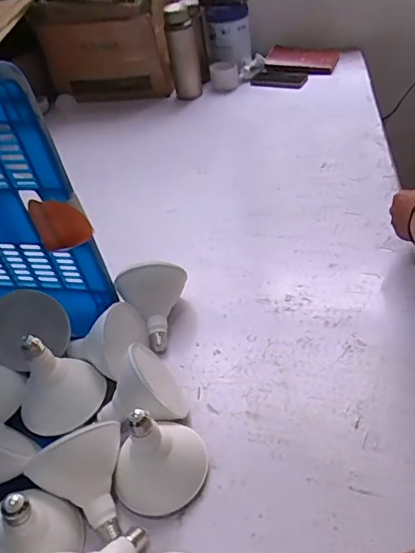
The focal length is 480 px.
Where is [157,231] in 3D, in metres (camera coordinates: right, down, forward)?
(-0.108, -0.098, 1.060)

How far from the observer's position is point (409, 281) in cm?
76.4

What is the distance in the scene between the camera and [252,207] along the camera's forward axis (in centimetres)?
95.4

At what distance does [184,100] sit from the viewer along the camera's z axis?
146.2 centimetres

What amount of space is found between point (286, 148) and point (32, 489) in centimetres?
90.3

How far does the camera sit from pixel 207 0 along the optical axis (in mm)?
1406

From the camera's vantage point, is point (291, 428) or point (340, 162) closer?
point (291, 428)

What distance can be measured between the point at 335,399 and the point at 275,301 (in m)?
0.20

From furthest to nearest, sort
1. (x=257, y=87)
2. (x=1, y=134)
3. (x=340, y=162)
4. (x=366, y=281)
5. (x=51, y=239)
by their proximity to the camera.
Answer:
(x=257, y=87), (x=340, y=162), (x=366, y=281), (x=51, y=239), (x=1, y=134)

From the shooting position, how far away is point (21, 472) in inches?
21.89

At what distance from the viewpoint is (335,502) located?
53.2 centimetres

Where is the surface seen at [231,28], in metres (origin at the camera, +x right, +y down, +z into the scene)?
(0.072, -0.725, 1.421)

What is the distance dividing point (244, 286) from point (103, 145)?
2.826ft

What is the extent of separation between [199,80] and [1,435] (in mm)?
1145

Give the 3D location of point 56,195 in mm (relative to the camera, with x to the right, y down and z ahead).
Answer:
(-194, -104, 634)

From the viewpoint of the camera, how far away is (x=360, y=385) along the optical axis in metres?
0.64

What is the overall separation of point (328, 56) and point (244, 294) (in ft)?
3.25

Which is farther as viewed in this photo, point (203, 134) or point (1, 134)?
point (203, 134)

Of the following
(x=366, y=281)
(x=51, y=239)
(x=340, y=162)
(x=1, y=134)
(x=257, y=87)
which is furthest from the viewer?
(x=257, y=87)

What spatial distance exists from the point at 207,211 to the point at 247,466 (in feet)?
1.75

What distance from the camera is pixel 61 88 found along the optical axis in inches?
57.54

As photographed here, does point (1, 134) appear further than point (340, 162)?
No

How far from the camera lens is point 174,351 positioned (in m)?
0.73
